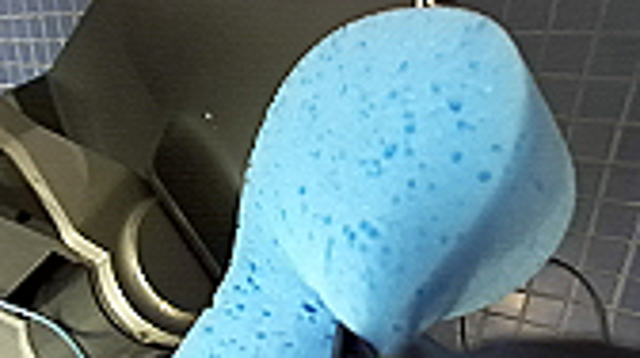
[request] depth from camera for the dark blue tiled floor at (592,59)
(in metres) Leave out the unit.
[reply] 0.403
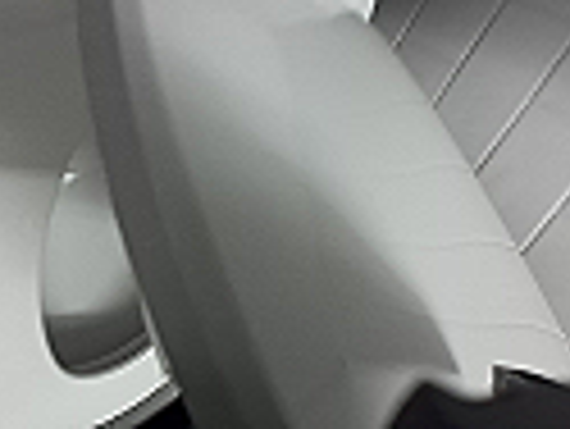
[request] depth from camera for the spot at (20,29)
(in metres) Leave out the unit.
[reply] 0.199
